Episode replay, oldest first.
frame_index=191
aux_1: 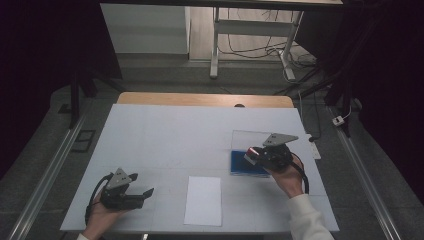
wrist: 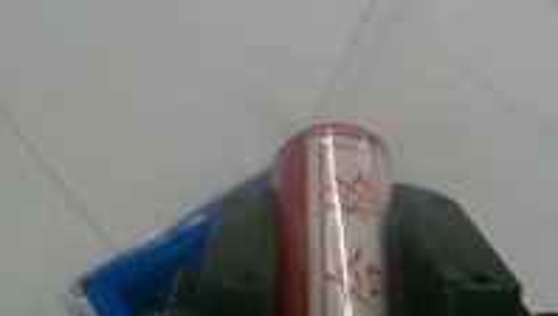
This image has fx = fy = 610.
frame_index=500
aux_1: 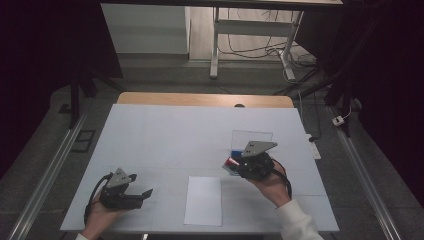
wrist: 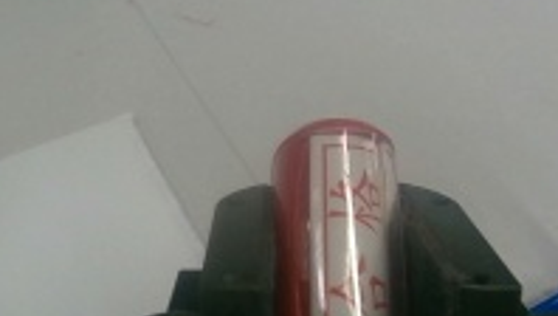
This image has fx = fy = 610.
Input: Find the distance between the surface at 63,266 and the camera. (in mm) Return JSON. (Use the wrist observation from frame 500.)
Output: {"value_mm": 205}
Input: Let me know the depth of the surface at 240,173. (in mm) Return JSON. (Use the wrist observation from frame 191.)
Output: {"value_mm": 220}
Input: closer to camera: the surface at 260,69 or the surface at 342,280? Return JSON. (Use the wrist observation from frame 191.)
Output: {"value": "surface at 342,280"}
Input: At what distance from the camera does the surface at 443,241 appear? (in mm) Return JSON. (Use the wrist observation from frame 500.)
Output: {"value_mm": 82}
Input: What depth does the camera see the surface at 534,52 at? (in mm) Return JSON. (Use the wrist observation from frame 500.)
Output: {"value_mm": 283}
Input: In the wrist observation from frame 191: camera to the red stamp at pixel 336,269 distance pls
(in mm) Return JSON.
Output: {"value_mm": 86}
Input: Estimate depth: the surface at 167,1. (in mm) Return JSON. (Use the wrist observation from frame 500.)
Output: {"value_mm": 293}
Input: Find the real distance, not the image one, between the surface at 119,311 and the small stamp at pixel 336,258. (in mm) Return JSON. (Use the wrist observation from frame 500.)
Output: {"value_mm": 129}
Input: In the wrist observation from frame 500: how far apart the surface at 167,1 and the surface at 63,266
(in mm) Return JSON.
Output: {"value_mm": 142}
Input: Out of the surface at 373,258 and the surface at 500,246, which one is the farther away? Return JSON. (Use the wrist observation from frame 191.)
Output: {"value": "surface at 500,246"}
